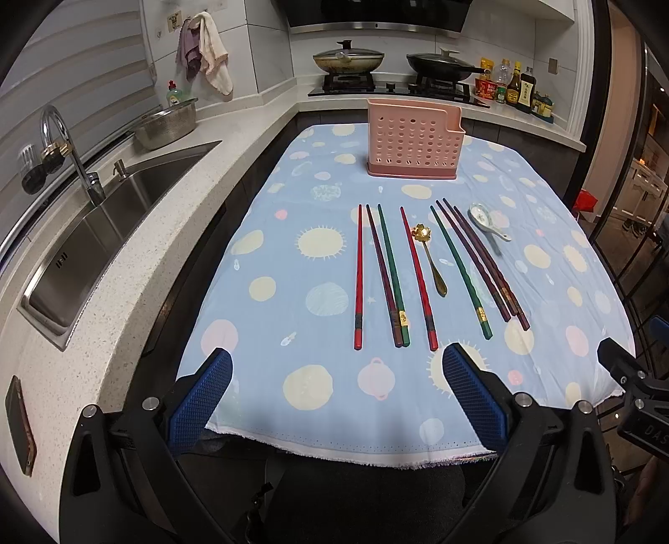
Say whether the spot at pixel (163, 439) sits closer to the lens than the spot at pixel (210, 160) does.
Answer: Yep.
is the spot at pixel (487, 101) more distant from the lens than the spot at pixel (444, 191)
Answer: Yep.
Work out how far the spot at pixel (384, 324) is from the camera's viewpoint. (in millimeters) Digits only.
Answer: 261
